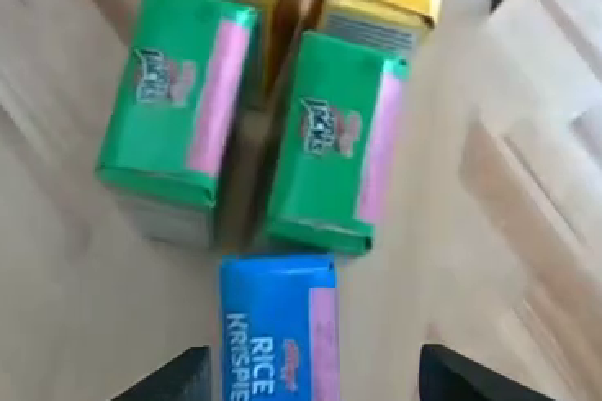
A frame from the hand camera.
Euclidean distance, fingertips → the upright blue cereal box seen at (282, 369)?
about 6.3 cm
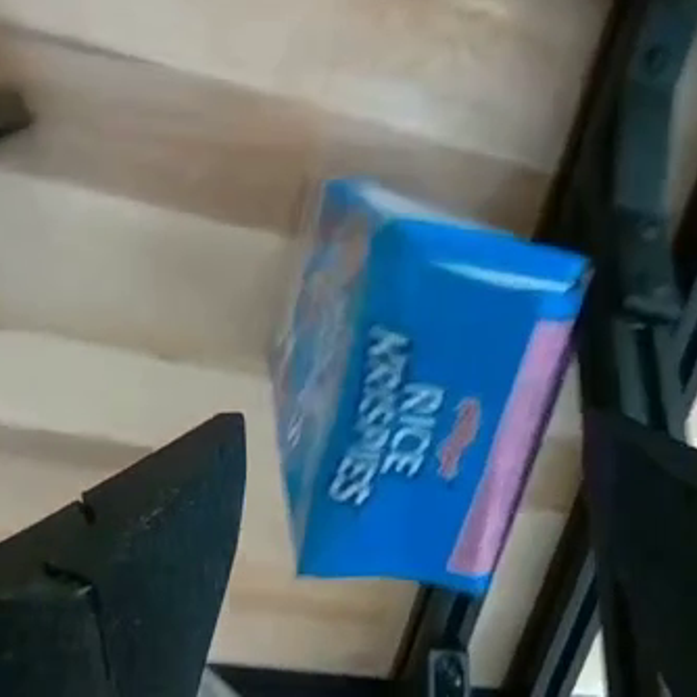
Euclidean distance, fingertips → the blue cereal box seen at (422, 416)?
about 1.3 cm
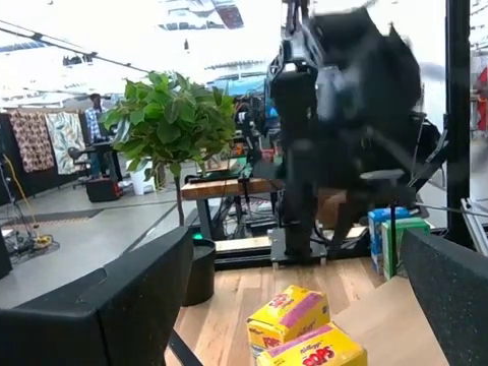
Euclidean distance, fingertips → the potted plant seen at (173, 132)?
about 45.0 cm
